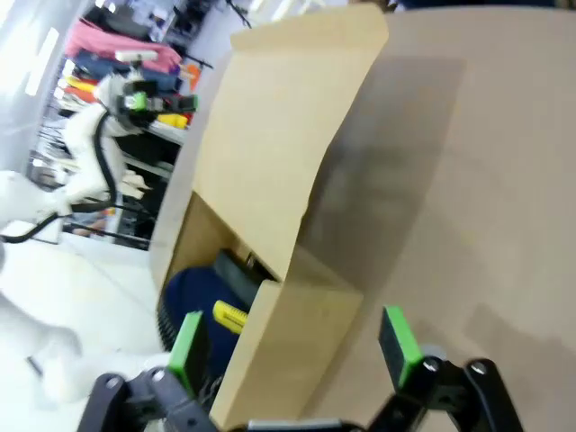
<question>How far away does the lid near (280, 153) sit from the point where this was shot? Measure in cm. Return JSON.</question>
<answer>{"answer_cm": 24.2}</answer>
<question>Give the 3D distance separating the lid near (280, 153) and the yellow utility knife near (229, 315). Measure in cm. Return JSON.</question>
<answer>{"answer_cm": 18.5}</answer>
<question>What's the range from the camera to the yellow utility knife near (229, 315)? Measure in cm. Return JSON.</question>
<answer>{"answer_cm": 33.4}</answer>
